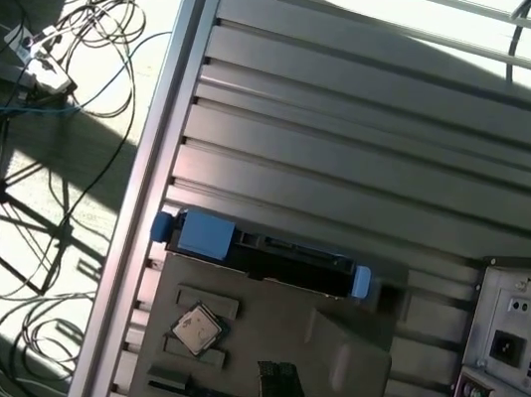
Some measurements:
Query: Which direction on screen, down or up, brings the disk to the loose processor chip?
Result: Down.
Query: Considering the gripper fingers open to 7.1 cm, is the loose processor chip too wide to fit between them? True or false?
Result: False.
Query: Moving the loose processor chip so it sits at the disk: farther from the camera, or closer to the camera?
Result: Closer.
